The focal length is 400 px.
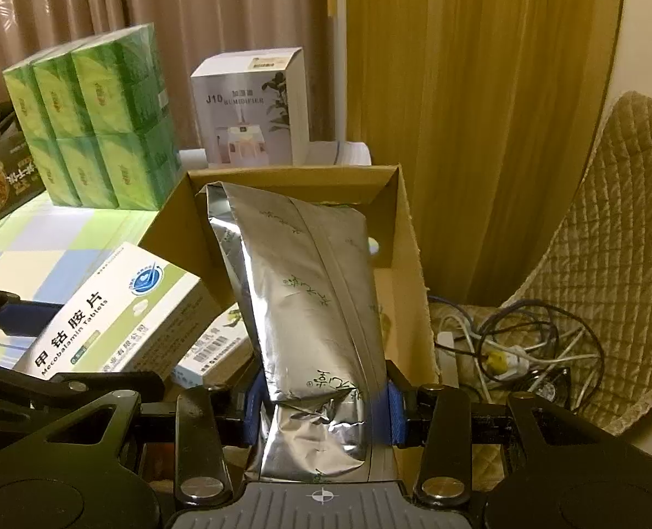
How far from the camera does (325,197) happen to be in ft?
1.282

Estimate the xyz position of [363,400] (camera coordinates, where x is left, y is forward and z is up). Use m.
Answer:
(-0.010, 0.100, -0.034)

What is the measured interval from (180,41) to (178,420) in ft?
5.171

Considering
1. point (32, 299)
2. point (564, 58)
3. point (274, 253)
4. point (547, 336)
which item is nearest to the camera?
point (274, 253)

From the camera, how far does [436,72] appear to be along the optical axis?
61.1 centimetres

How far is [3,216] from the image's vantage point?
58.2cm

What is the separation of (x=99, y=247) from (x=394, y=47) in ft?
1.768

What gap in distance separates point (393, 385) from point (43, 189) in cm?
78.5

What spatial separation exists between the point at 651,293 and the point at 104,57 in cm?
79.4

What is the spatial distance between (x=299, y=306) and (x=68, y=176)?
61.7 centimetres

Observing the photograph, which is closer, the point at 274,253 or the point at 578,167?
the point at 274,253

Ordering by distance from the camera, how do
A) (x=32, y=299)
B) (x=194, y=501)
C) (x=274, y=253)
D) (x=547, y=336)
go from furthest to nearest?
1. (x=547, y=336)
2. (x=32, y=299)
3. (x=274, y=253)
4. (x=194, y=501)

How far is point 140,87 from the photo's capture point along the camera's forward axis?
45.7 centimetres

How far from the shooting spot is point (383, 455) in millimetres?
98

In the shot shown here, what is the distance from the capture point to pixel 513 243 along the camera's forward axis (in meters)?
0.858

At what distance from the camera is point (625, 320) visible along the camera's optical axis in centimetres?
50.2

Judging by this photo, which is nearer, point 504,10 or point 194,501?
point 194,501

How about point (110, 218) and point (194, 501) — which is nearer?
point (194, 501)

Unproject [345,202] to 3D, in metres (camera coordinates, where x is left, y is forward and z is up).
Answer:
(-0.019, 0.393, 0.060)

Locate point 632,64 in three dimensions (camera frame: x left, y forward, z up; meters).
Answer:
(-0.540, 0.509, 0.355)

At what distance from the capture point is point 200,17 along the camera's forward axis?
4.011ft

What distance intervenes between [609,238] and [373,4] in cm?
53.3

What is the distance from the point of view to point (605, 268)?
569 mm
